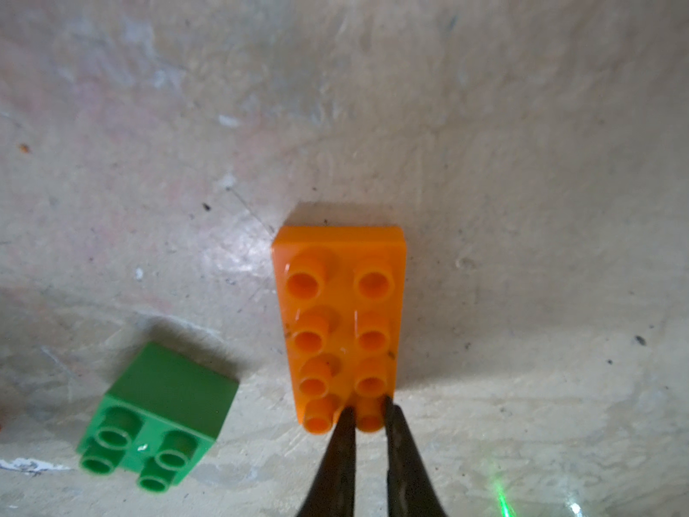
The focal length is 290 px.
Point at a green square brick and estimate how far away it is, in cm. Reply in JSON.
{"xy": [159, 416], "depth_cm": 8.2}
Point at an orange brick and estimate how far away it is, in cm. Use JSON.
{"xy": [342, 312], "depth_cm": 7.5}
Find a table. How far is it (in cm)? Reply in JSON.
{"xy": [538, 179], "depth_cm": 7.1}
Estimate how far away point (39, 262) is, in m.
0.08
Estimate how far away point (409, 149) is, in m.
0.07
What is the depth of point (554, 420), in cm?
11.5
